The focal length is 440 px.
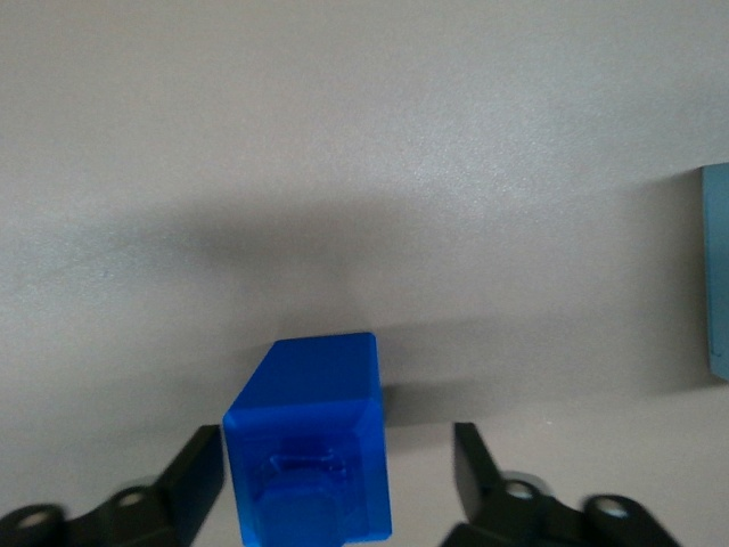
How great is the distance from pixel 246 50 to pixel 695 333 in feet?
0.74

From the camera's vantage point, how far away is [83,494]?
0.20 metres

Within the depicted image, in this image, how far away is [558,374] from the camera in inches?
7.64

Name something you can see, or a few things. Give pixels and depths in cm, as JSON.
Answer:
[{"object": "table", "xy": [376, 149], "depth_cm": 18.0}]

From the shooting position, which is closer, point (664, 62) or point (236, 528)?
point (664, 62)

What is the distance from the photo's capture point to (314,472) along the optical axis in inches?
4.78

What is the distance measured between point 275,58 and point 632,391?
210mm

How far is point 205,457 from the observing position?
0.13m

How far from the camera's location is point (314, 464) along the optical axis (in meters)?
0.12

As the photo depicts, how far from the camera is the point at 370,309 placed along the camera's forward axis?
19.0 centimetres

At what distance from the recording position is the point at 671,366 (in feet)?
0.63

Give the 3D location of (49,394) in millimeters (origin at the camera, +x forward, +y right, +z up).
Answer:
(196, -144, -54)

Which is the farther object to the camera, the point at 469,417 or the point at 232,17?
the point at 469,417

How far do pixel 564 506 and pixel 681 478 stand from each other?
14.8 cm

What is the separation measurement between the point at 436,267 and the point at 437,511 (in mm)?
116

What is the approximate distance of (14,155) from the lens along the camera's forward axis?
180 mm

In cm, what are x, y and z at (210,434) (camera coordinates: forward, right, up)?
(13.4, -4.9, -4.9)

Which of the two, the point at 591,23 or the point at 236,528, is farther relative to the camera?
the point at 236,528
